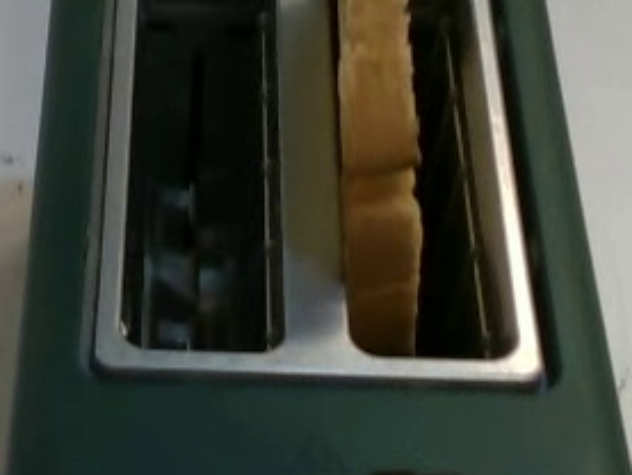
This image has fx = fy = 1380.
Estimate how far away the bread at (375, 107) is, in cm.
26.9
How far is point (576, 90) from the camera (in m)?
0.544
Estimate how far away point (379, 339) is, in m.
0.302
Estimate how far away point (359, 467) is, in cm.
27.1
